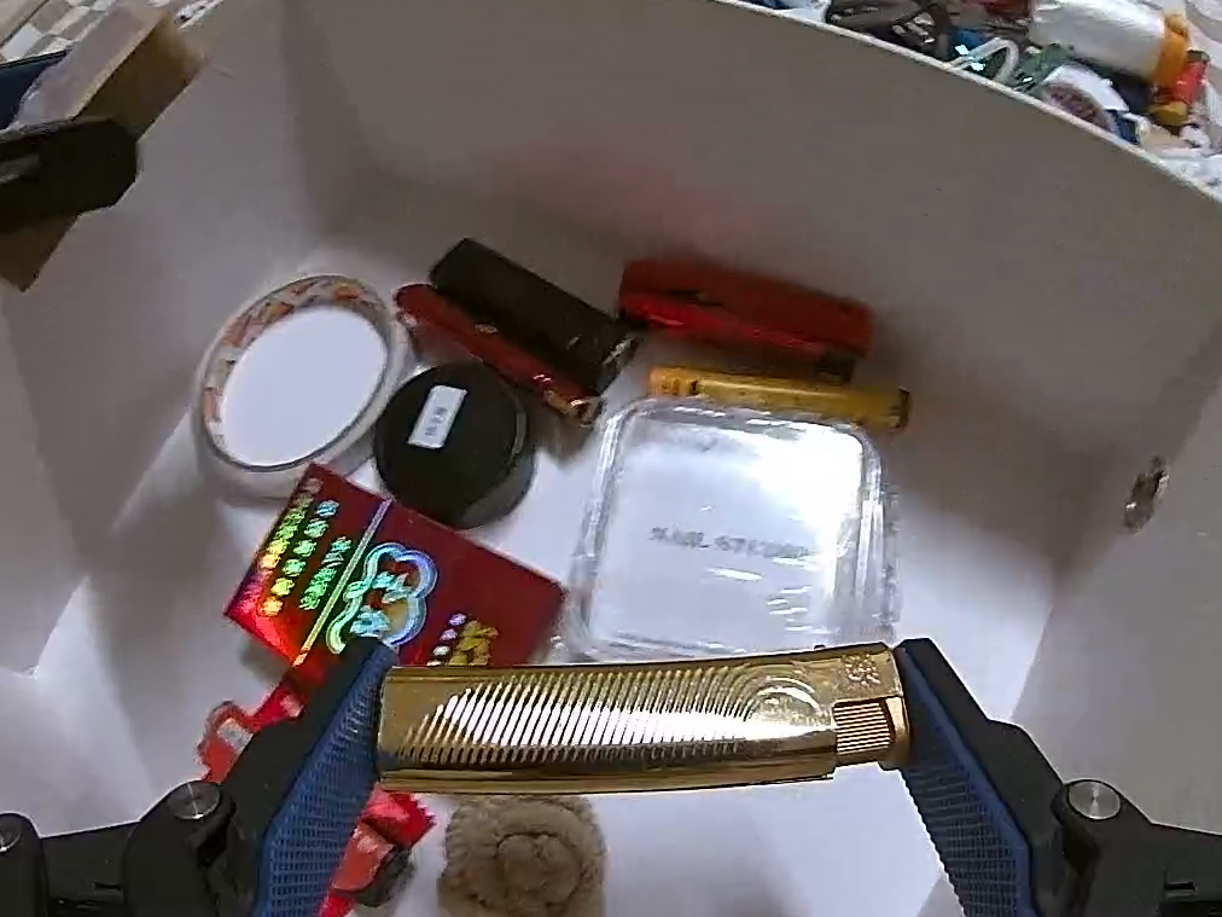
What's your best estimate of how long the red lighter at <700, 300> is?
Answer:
3.2 inches
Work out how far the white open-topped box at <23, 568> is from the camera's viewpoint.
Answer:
7.9 inches
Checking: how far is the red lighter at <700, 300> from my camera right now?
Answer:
9.1 inches
